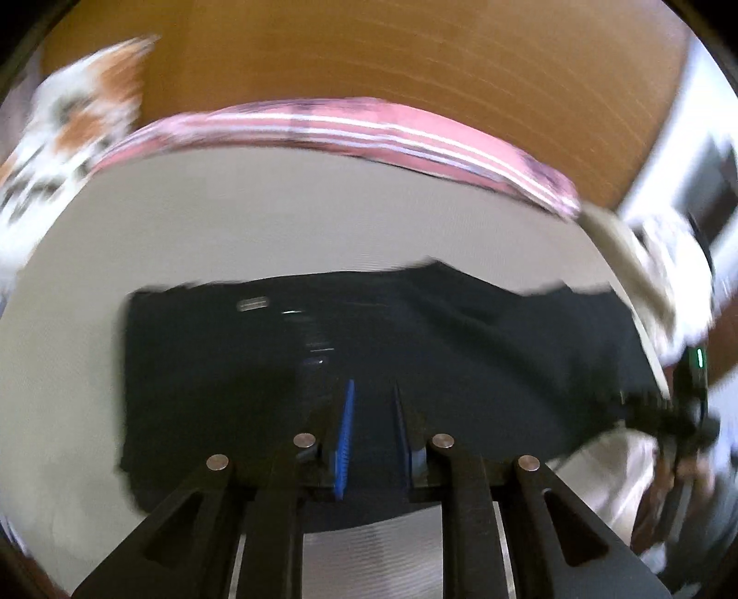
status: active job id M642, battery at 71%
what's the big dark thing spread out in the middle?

it looks like a black piece of clothing or fabric laid out flat.

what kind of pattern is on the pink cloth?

it has a plaid pattern with white stripes.

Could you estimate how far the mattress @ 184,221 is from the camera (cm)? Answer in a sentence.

The estimated depth of the mattress @ 184,221 from the camera is 27.3 cm.

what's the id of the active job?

the active job id is M642.

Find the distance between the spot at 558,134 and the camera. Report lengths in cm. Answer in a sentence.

Along the camera's viewing axis, the spot at 558,134 is 52.4 cm out.

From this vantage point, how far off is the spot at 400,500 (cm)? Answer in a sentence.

From where the picture was taken, the spot at 400,500 is about 17.3 cm away.

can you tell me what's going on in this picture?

a two-jawed gripper is held over a black piece of fabric on a grey bed-like surface, with another gripper in someone's hand at the right.

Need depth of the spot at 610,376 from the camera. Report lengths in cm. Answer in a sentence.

Seen from the camera, the spot at 610,376 lies at a depth of 31.5 cm.

